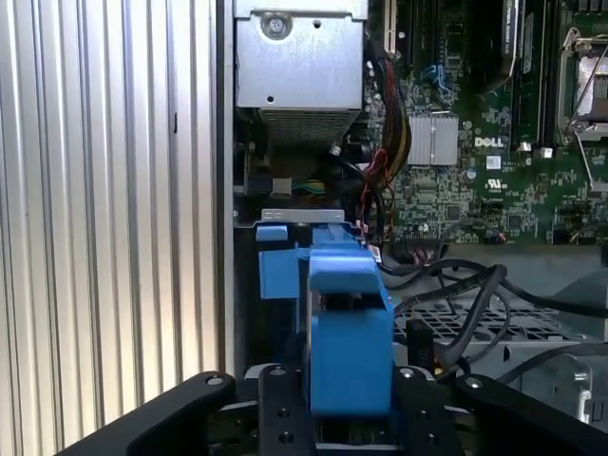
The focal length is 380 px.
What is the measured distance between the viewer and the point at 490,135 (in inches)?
13.34

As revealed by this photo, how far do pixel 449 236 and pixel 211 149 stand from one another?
9.13 inches

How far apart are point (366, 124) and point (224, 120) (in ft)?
0.580

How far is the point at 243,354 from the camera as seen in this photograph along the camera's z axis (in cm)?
24.2

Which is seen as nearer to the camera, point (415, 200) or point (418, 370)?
point (418, 370)

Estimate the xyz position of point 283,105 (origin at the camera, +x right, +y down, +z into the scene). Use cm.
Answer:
(-1.0, -6.3, 18.7)

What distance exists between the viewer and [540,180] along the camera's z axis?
0.344m

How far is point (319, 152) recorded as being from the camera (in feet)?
1.072

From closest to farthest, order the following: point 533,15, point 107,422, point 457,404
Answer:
point 457,404 < point 533,15 < point 107,422

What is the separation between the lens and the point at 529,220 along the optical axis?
0.349 metres

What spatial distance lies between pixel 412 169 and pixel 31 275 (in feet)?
1.163

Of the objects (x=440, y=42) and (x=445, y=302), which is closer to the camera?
(x=440, y=42)

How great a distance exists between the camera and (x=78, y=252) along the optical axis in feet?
1.099

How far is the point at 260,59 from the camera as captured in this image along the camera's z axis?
185 millimetres

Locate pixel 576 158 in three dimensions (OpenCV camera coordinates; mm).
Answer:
(253, -70, 345)

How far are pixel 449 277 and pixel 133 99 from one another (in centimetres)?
33.1

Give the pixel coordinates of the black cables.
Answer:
(456, 284)

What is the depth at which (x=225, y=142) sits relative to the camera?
0.181m
